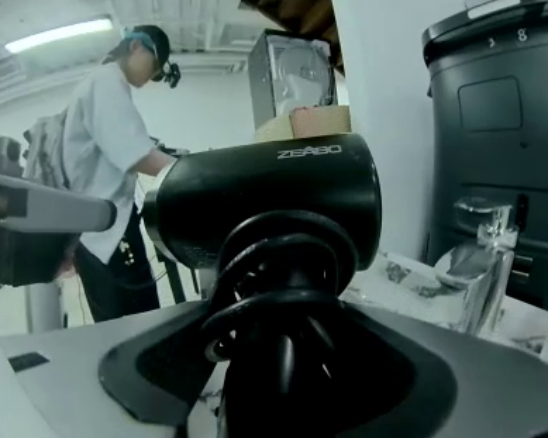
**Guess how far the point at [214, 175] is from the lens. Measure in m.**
0.102

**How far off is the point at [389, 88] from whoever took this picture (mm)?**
612

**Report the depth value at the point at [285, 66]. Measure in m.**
1.302

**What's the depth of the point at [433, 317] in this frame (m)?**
0.247

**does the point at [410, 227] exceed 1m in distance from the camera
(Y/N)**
N

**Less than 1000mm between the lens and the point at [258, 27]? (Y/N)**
N

